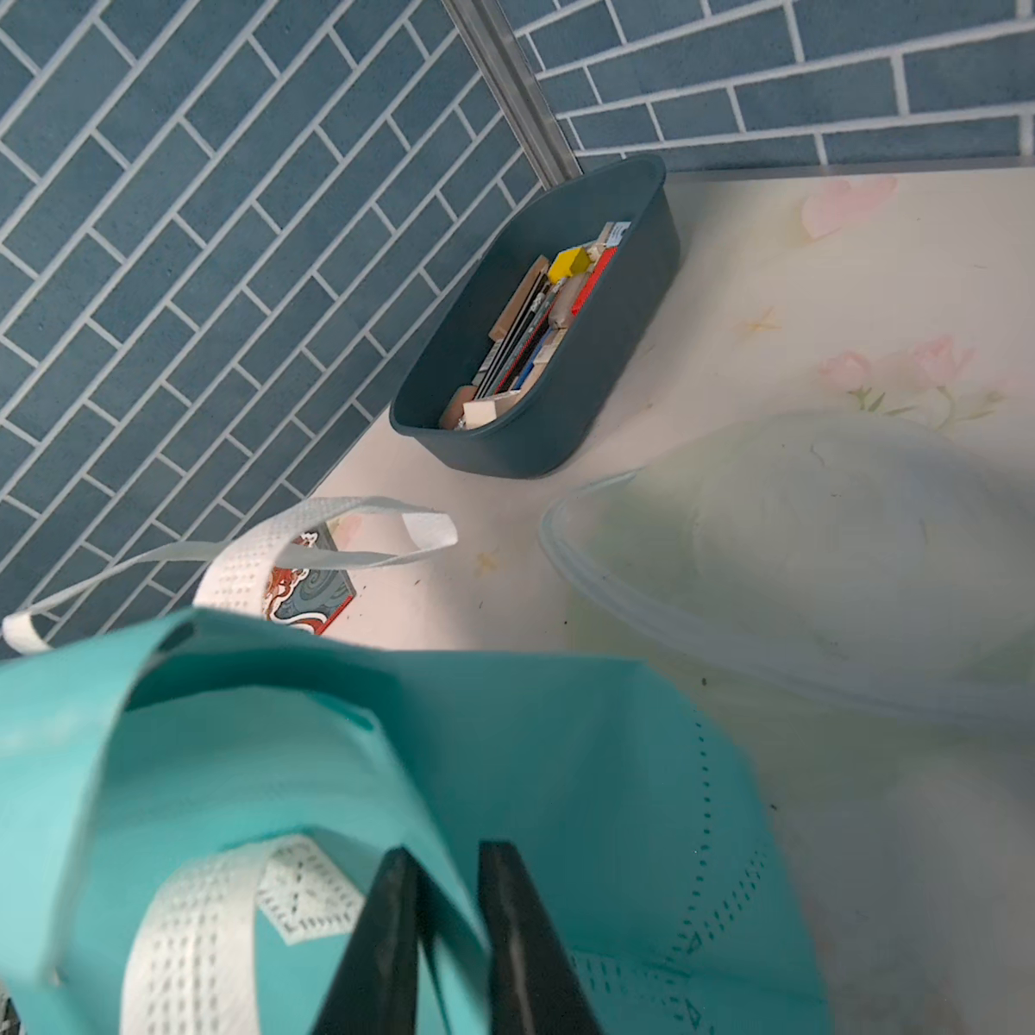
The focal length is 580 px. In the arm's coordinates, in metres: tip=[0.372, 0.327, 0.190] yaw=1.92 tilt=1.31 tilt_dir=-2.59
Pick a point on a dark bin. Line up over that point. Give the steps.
Dark bin: at (534, 436)
Going straight down, the gripper lands at: (755, 1017)
Offset right in the image ≈ -0.027 m
Offset up in the image ≈ 0.285 m
Image right, in the arm's axes = (cos(yaw), sin(yaw)) = (cos(1.92), sin(1.92)) = (-0.342, 0.940)
Image up, in the arm's axes = (-sin(yaw), cos(yaw)) = (-0.940, -0.342)
Move = offset right · image right + offset up · image up = -0.027 · (-0.342, 0.940) + 0.285 · (-0.940, -0.342) = (-0.259, -0.123) m
New position = tip + move = (0.372, 0.327) + (-0.259, -0.123) = (0.113, 0.204) m
Distance to move = √((-0.259)² + (-0.123)²) = 0.287 m
Lined up before moving (within 0.02 m)? 0.287 ≥ 0.02, so no
